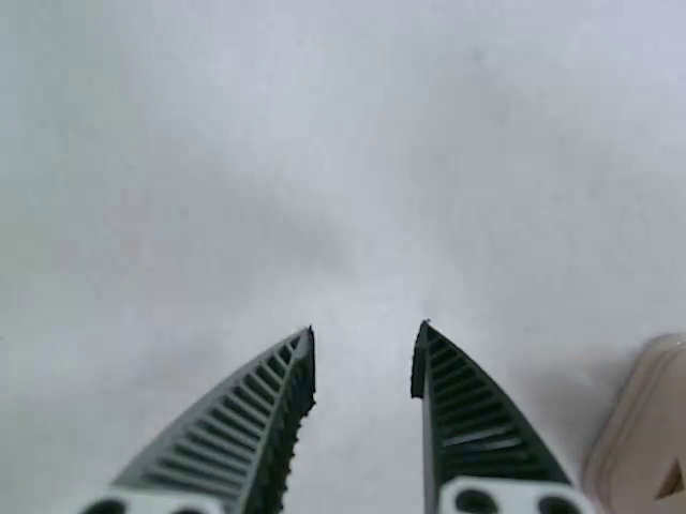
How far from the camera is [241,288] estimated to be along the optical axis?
0.15m

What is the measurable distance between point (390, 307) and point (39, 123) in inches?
4.88

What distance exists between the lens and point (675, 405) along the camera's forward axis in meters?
0.14

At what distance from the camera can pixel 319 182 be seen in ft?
0.52

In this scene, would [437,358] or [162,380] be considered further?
[162,380]

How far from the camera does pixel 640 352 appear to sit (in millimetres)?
164

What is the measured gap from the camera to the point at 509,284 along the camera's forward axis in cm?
16.1

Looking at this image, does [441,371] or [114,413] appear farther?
[114,413]

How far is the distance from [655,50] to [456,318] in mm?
118

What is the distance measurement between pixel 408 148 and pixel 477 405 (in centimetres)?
9.3

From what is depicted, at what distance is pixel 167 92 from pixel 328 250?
0.233 ft

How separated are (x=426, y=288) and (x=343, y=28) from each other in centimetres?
9.0

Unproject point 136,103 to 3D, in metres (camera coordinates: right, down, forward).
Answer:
(-0.065, -0.048, 0.153)

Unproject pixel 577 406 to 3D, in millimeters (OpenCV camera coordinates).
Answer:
(78, 50, 162)

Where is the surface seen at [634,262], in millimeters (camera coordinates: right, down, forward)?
(99, 2, 165)

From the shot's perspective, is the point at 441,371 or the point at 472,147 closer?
the point at 441,371

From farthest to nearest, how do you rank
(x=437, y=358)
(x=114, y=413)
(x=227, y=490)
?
(x=114, y=413) → (x=437, y=358) → (x=227, y=490)

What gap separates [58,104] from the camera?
151 millimetres

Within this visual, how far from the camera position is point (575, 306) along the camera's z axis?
0.16 metres

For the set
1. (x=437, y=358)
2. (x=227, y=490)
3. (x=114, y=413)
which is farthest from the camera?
(x=114, y=413)

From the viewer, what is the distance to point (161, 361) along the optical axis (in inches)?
5.91

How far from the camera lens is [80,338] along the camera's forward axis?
148 mm
